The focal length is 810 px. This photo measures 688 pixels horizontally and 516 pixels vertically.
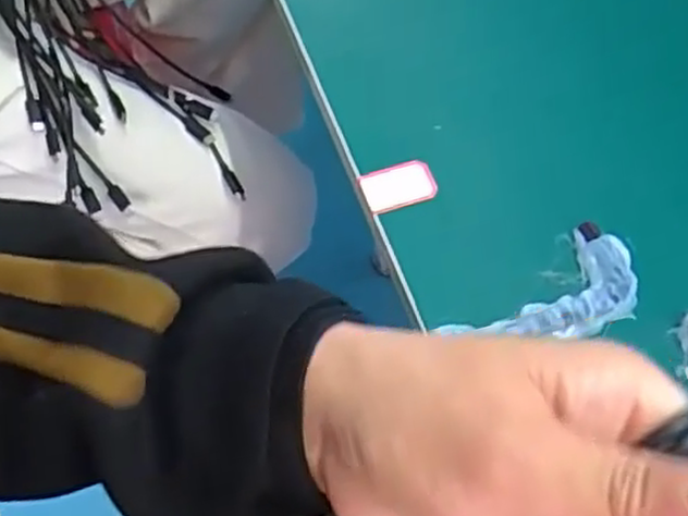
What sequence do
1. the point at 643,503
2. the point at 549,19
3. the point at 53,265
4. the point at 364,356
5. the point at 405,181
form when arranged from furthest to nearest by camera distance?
the point at 549,19, the point at 405,181, the point at 53,265, the point at 364,356, the point at 643,503

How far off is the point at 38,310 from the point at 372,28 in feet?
1.115

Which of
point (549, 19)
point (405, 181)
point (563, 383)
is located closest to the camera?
point (563, 383)

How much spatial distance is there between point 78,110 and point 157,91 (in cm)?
6.4

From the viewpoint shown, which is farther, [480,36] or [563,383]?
[480,36]

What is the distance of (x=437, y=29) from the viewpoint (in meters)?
0.520

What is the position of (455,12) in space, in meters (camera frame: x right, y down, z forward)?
(0.072, -0.158, 0.520)

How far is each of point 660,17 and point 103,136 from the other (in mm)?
395

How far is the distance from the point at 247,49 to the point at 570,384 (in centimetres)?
73.0

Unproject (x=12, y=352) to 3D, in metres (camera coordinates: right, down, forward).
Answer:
(-0.103, 0.029, 0.253)

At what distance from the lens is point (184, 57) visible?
0.880m

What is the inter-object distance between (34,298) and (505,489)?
159 mm

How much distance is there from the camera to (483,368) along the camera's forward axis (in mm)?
198

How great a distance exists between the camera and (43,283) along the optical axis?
259 mm

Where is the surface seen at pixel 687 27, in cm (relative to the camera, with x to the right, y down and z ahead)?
(20.5, -13.7, 48.2)

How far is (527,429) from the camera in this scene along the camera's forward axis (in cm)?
18.6

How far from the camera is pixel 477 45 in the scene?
0.517m

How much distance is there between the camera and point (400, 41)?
1.721 feet

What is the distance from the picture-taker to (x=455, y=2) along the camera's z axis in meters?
0.519

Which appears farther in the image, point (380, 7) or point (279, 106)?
point (279, 106)

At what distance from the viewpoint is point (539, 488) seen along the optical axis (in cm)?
18.2

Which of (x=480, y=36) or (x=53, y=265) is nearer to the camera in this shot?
(x=53, y=265)

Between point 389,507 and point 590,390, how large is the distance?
0.059 meters
